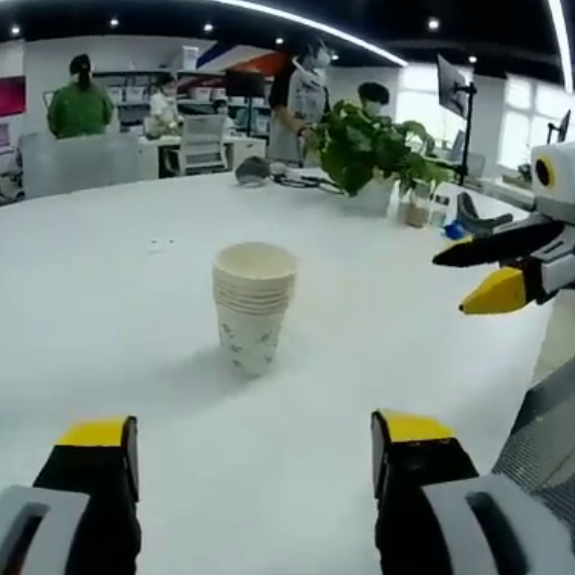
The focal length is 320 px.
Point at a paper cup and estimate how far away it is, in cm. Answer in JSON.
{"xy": [248, 337], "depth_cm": 28.1}
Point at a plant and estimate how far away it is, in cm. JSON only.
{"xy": [363, 146], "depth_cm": 73.7}
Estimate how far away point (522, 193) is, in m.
2.505
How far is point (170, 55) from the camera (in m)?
4.307
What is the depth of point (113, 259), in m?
0.532
